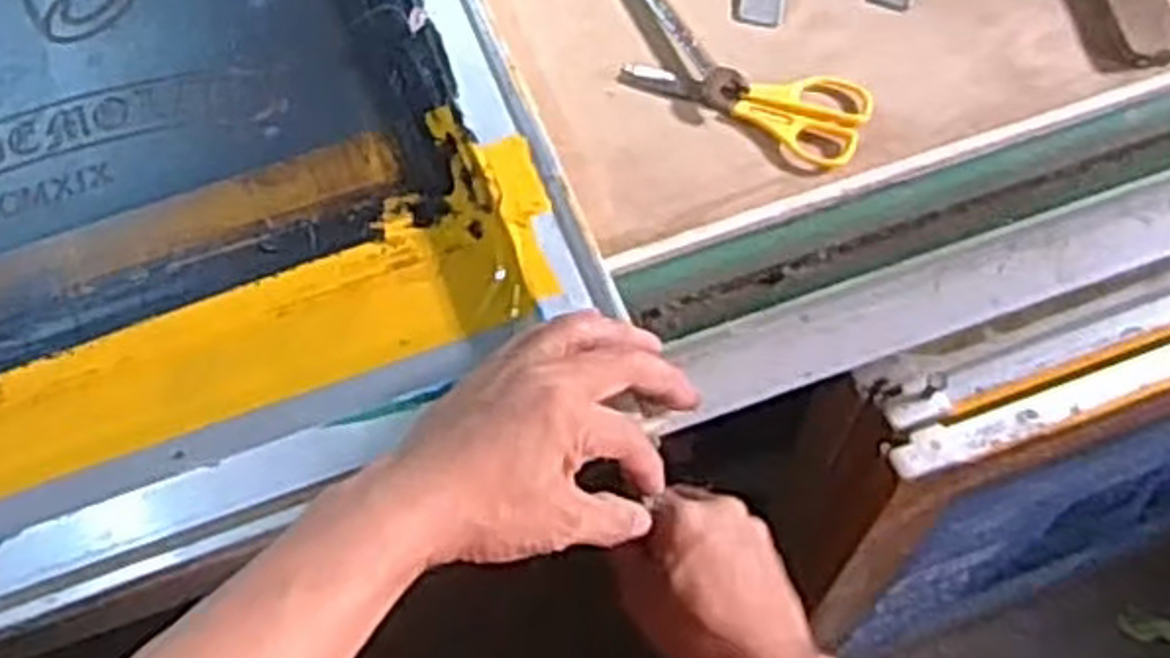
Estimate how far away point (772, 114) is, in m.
0.65
